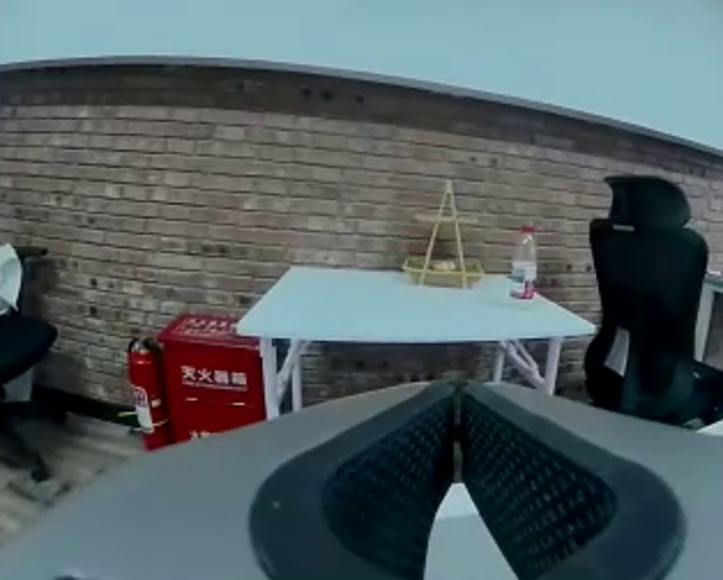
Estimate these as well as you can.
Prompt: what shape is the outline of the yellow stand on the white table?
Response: It's roughly a triangle, like a letter A.

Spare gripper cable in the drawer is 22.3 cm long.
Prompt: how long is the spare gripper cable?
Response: 22.3 cm

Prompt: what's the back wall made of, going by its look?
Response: Brick

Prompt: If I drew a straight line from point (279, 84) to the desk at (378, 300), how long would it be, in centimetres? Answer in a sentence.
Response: The vector from point (279, 84) to the desk at (378, 300) has a length of 83.9 centimeters.

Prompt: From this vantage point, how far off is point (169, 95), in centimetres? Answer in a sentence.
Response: The distance from the camera to point (169, 95) comes out to 112.0 centimeters.

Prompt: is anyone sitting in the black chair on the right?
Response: No, the chair on the right is empty.

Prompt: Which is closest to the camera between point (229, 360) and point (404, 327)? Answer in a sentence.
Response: Looking at point (229, 360) and point (404, 327), what sits nearer the lens is point (404, 327).

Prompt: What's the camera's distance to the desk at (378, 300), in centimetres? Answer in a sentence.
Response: The image puts the desk at (378, 300) at a depth of 92.8 centimeters.

